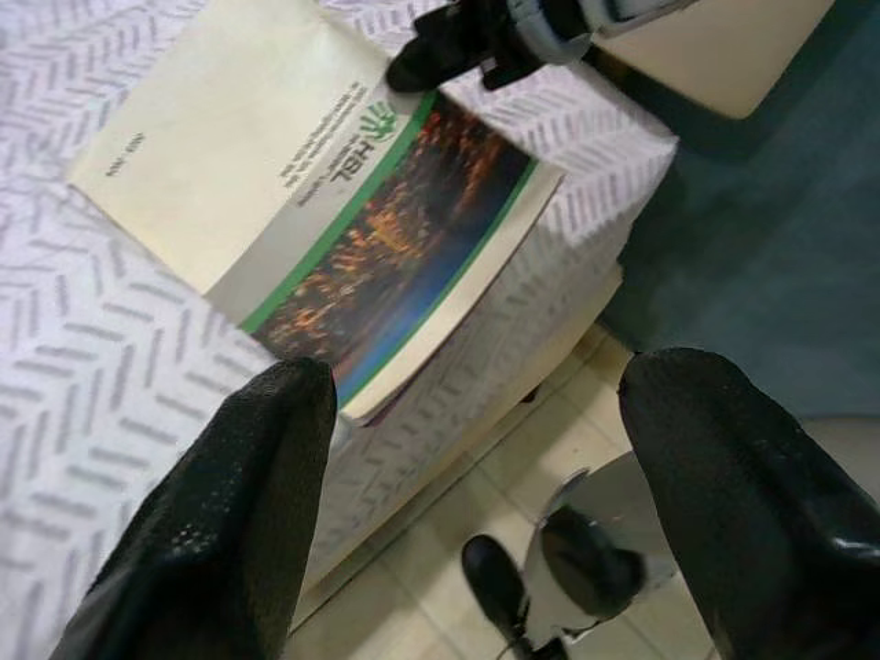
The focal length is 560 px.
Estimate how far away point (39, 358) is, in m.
0.312
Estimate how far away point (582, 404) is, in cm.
89.0
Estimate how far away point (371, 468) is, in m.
0.409
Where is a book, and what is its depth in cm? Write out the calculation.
Position in the image: (344, 213)
Edge pixels: (214, 304), (392, 92)
Apparent size = sqrt((392 - 214)^2 + (304 - 92)^2) = 277 px
Actual size ≈ 17.7 cm
Distance from the camera = focal length * actual size / apparent size = 560 * 17.7 / 277 = 35.8 cm
